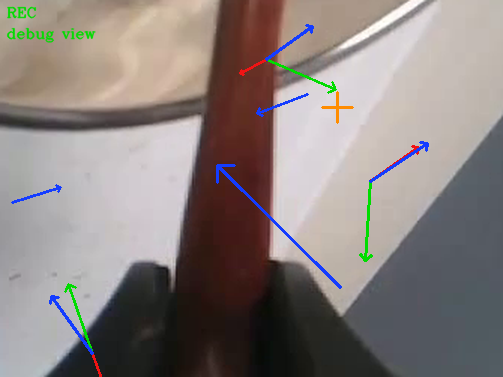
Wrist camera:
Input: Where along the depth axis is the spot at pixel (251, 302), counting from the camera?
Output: 4.3 inches
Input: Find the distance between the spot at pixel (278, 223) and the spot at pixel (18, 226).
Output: 5.2 inches
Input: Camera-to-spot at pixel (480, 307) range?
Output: 18.1 inches
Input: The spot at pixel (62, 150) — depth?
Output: 8.0 inches
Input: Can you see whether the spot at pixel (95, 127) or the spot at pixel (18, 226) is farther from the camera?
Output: the spot at pixel (18, 226)
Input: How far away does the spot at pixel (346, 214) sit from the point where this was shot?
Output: 14.7 inches
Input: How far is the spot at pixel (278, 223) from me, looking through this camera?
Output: 12.8 inches
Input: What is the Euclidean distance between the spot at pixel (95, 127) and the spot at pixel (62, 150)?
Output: 4.2 inches
